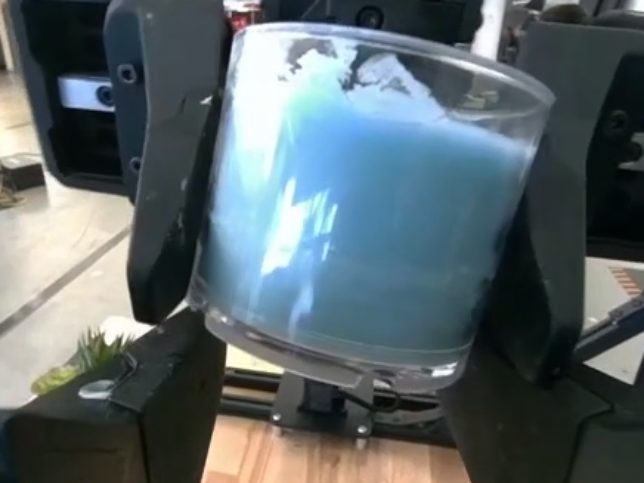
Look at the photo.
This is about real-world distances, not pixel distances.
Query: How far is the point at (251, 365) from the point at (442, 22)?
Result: 67.9 centimeters.
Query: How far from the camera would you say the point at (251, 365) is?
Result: 74.2 centimeters.
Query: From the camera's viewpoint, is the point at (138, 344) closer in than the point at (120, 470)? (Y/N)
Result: N.
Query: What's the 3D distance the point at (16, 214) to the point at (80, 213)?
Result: 48.0 centimeters.
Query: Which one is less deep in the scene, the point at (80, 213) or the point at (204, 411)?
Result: The point at (204, 411).
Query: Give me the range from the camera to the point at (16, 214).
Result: 356.4 centimeters.
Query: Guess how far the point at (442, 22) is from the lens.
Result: 12.7 centimeters.
